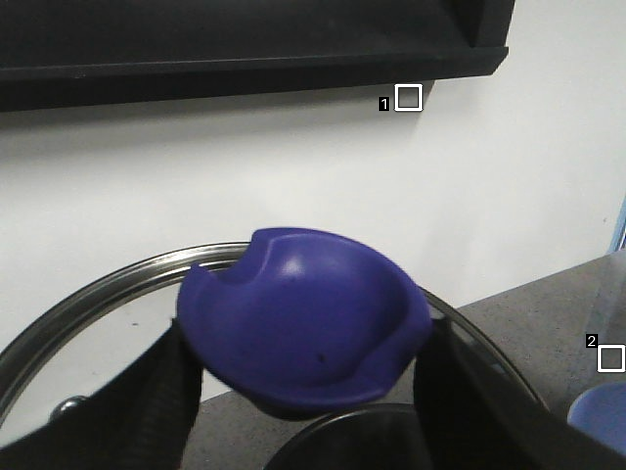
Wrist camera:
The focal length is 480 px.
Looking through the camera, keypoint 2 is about 0.536m away.
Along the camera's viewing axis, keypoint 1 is 0.450m out.
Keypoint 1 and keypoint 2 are 0.370m apart.
